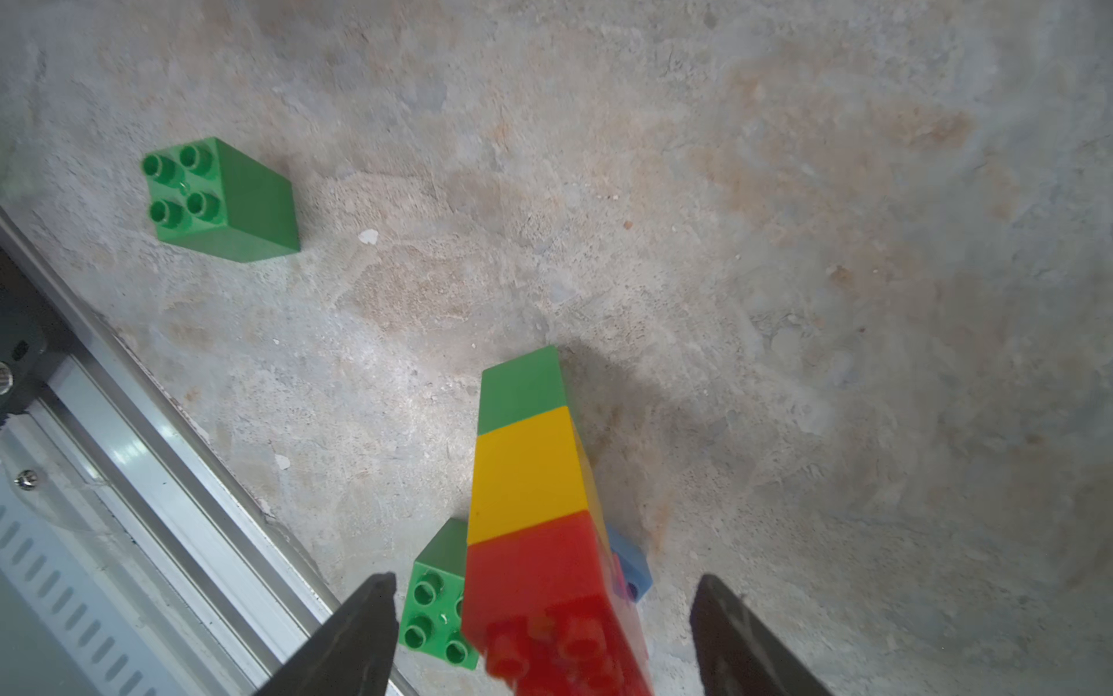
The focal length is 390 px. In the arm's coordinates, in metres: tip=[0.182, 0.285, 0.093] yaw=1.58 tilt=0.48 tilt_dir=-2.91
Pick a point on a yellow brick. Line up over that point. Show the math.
Yellow brick: at (531, 482)
Spot straight below the gripper: (544, 589)
Offset right in the picture ≈ -0.006 m
Offset up in the picture ≈ 0.021 m
Picture right, in the arm's axes = (cos(yaw), sin(yaw)) = (cos(1.58), sin(1.58)) = (-0.009, 1.000)
Picture up, in the arm's axes = (-sin(yaw), cos(yaw)) = (-1.000, -0.009)
Move = offset right * picture right + offset up * picture up = -0.006 * (-0.009, 1.000) + 0.021 * (-1.000, -0.009) = (-0.021, -0.006) m
New position = tip + move = (0.182, 0.285) + (-0.021, -0.006) = (0.161, 0.279) m
Distance to move = sqrt((-0.021)^2 + (-0.006)^2) = 0.022 m
Lined up before moving (within 0.02 m)? 0.022 >= 0.02, so no
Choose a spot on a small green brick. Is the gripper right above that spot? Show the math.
Small green brick: at (523, 385)
Spot straight below the gripper: (544, 589)
Offset right in the picture ≈ -0.015 m
Offset up in the picture ≈ 0.044 m
Picture right, in the arm's axes = (cos(yaw), sin(yaw)) = (cos(1.58), sin(1.58)) = (-0.009, 1.000)
Picture up, in the arm's axes = (-sin(yaw), cos(yaw)) = (-1.000, -0.009)
Move = offset right * picture right + offset up * picture up = -0.015 * (-0.009, 1.000) + 0.044 * (-1.000, -0.009) = (-0.044, -0.015) m
New position = tip + move = (0.182, 0.285) + (-0.044, -0.015) = (0.138, 0.270) m
Distance to move = sqrt((-0.044)^2 + (-0.015)^2) = 0.046 m
Lined up (within 0.02 m)? 0.046 >= 0.02, so no
